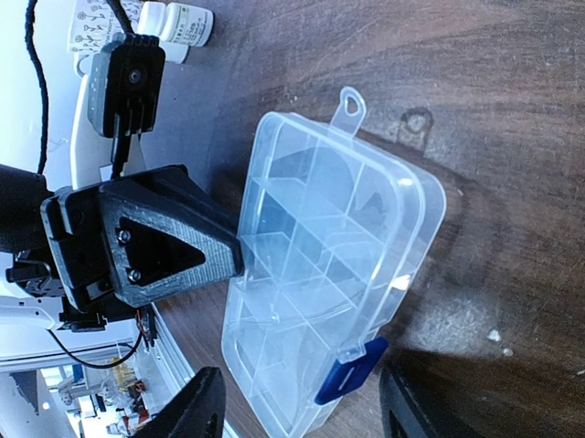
Of the pair the spot at pixel (450, 289) and the spot at pixel (73, 330), the one farther out is the spot at pixel (73, 330).
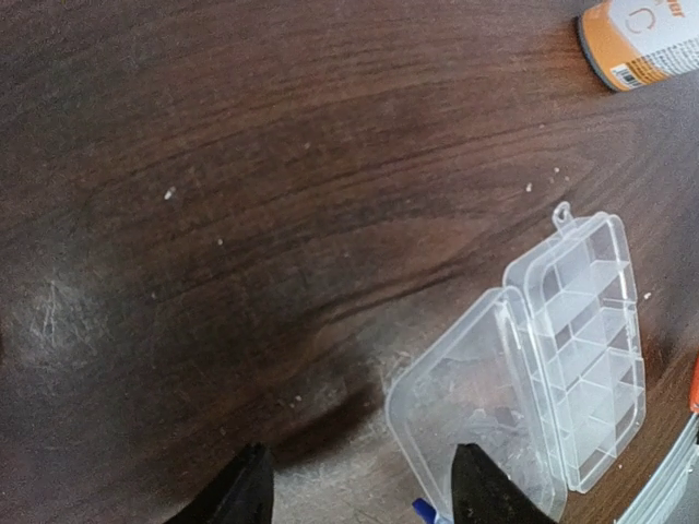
Of the pair the spot at pixel (197, 73) and the spot at pixel (672, 275), the one farther out is the spot at pixel (672, 275).
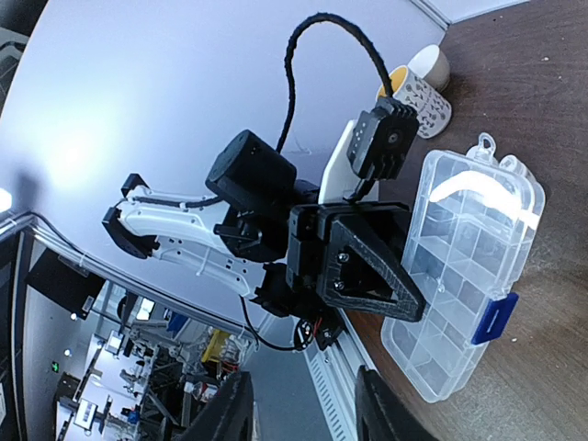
Of the pair the spot at pixel (433, 232) and the spot at pixel (53, 269), the one farther out is the spot at pixel (53, 269).
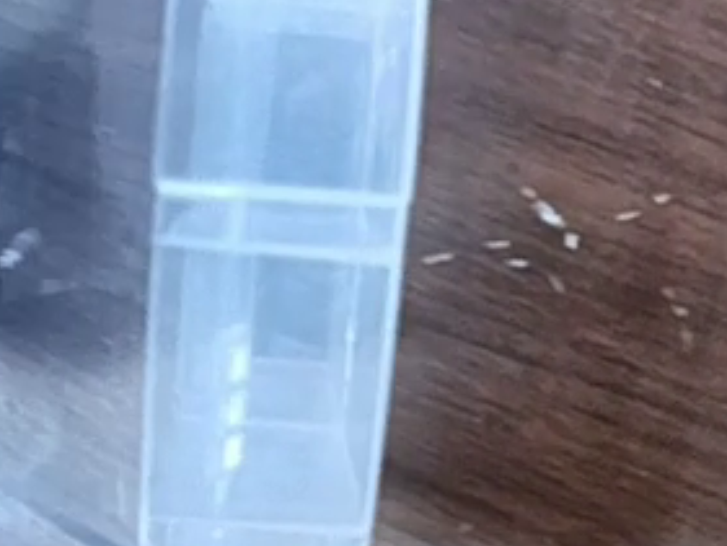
Of the pair the spot at pixel (498, 267) and the spot at pixel (358, 130), the one farther out is the spot at pixel (498, 267).
